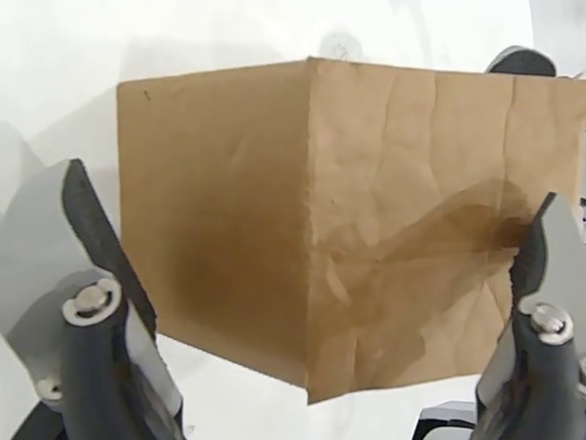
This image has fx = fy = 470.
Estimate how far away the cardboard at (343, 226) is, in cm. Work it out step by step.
Actual size ≈ 7.7 cm
Edge pixels: (330, 397), (357, 63)
Apparent size = sqrt((357 - 330)^2 + (397 - 63)^2) = 335 px
Depth = focal length * actual size / apparent size = 470 * 7.7 / 335 = 10.8 cm
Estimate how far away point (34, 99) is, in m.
0.126
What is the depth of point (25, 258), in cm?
8.1
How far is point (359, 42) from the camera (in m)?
0.265
